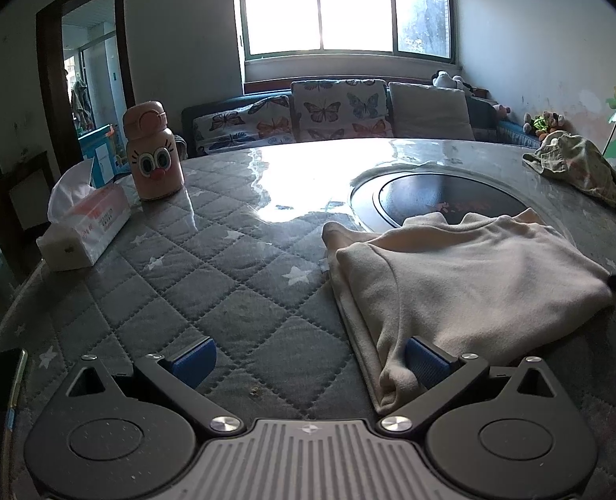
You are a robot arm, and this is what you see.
[request] How far back from the lens is the dark round inset at <448, 199> (centimeters)? Just the number. If something is missing from the image, reply "null".
[reply] 35
[request] Locate a tissue box and estimate the distance from the camera (centimeters). If something is missing from the image, reply "null".
[reply] <86, 227>, 26 centimetres
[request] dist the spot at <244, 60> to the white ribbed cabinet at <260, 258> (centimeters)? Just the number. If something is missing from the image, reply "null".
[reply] null
